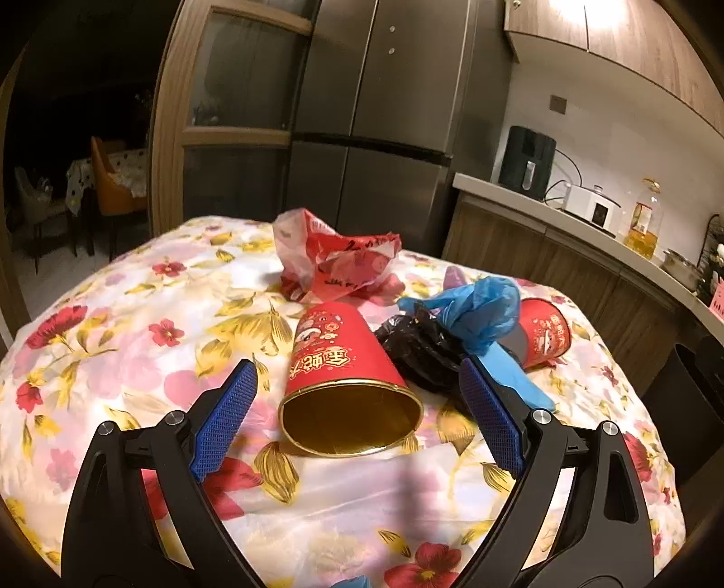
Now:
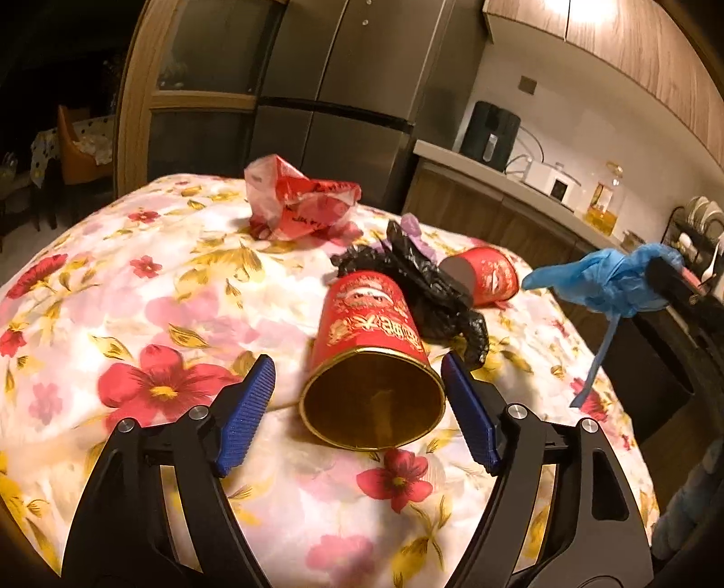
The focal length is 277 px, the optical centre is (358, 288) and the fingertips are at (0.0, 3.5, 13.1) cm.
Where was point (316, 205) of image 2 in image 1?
[353, 260]
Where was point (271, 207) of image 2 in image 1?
[303, 264]
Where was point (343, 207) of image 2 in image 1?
[382, 261]
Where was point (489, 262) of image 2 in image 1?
[542, 321]
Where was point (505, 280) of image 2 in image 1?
[558, 338]
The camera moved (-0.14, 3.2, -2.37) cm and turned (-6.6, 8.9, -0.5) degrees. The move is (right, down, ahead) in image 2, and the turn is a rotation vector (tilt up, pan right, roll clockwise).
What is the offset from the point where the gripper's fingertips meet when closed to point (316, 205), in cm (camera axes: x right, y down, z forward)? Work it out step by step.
Match in image 1: (353, 260)
Lens distortion: too large to triangulate
Depth by eye ≈ 27.8 cm
Right of the camera ≈ -4.4 cm
Down from the camera ≈ -8.7 cm
Offset = (right, down, depth) − fingertips = (-4.4, -8.7, 27.8) − (0.0, 3.5, 13.1) = (-4.4, -12.2, 14.7) cm
Would closing now pinch that exact spot? no
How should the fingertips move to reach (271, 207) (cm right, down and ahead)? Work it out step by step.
Match in image 1: (303, 264)
Lens distortion: too large to triangulate
Depth by eye ≈ 25.7 cm
Right of the camera ≈ -8.7 cm
Down from the camera ≈ -8.0 cm
Offset = (right, down, depth) − fingertips = (-8.7, -8.0, 25.7) − (0.0, 3.5, 13.1) = (-8.7, -11.5, 12.6) cm
Would closing now pinch that exact spot? no
